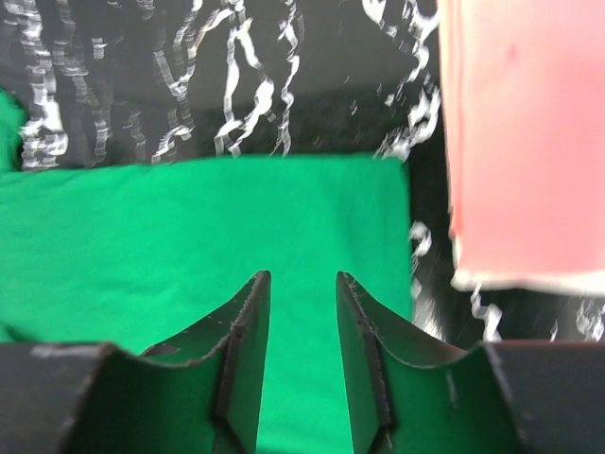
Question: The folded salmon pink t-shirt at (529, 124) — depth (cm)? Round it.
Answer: About 15 cm.

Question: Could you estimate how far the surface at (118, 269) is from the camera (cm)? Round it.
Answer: I'd say 33 cm.

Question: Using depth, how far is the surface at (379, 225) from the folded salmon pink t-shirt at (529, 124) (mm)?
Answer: I get 100 mm.

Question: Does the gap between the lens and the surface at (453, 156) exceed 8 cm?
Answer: Yes

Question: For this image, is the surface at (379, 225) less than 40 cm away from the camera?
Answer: Yes

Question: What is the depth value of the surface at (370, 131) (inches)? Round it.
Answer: The camera is 9 in from the surface at (370, 131).

